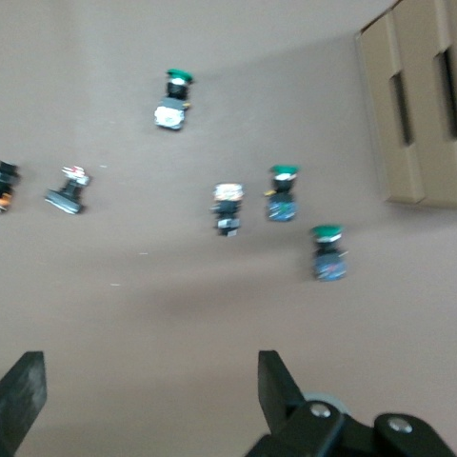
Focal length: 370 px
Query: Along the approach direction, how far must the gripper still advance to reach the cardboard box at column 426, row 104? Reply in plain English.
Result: In the gripper's forward direction, the gap from the tips to the cardboard box at column 426, row 104 measures 262 mm.
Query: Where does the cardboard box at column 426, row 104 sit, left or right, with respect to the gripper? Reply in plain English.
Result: To grasp the cardboard box at column 426, row 104, the jaws have to slide right.
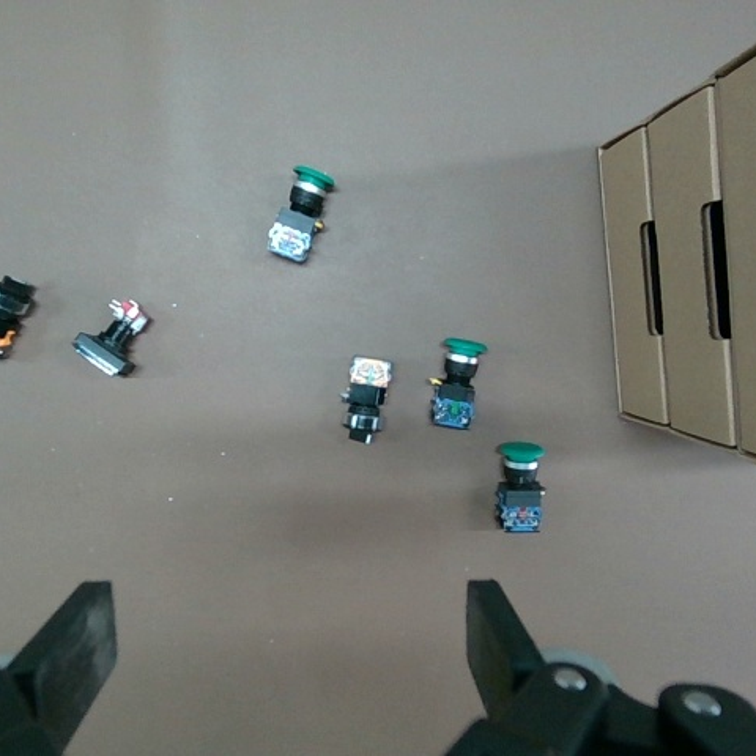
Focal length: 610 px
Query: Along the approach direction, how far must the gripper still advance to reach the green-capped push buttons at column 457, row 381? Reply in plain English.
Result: In the gripper's forward direction, the gap from the tips to the green-capped push buttons at column 457, row 381 measures 389 mm.
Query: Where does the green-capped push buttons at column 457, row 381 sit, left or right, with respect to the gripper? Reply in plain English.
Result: To grasp the green-capped push buttons at column 457, row 381, the jaws have to slide right.
